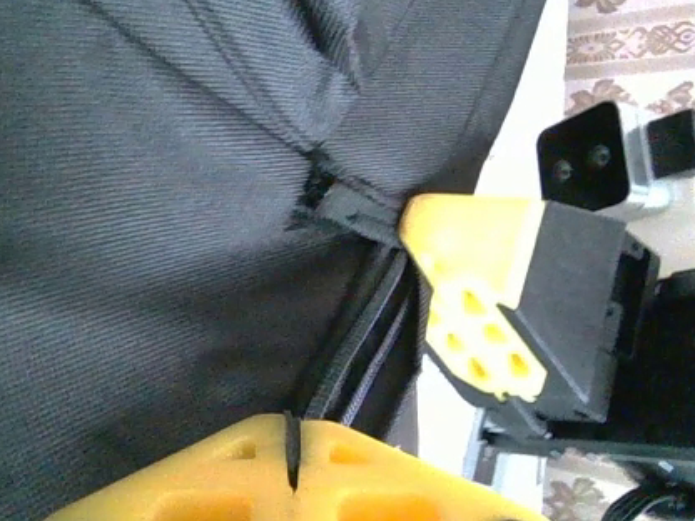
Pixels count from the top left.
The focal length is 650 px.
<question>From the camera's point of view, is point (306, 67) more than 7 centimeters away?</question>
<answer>Yes.</answer>
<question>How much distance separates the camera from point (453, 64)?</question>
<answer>20.4 centimeters.</answer>
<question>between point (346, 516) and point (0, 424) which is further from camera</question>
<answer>Point (0, 424).</answer>
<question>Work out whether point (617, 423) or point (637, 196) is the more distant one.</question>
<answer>Point (637, 196).</answer>
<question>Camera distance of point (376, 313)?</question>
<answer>18.2 centimeters.</answer>
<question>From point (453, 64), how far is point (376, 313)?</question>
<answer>8.3 centimeters.</answer>
